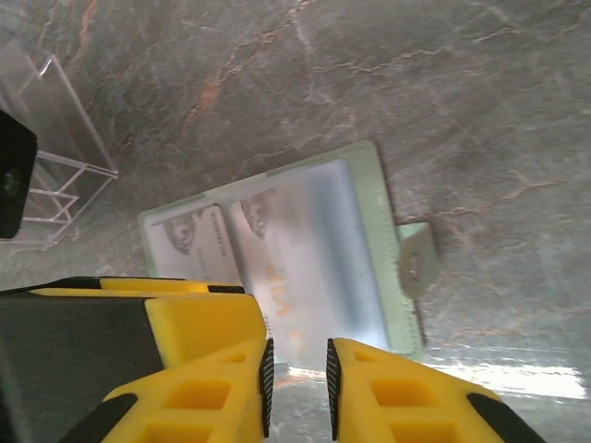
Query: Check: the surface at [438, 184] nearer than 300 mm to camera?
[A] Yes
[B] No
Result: A
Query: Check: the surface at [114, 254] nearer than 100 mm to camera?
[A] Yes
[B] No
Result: B
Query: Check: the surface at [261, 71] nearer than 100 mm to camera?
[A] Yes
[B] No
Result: B
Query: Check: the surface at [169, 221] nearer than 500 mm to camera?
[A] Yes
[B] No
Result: A
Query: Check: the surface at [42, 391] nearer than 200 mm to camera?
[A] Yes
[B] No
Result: A
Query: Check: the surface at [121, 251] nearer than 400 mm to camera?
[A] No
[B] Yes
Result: B
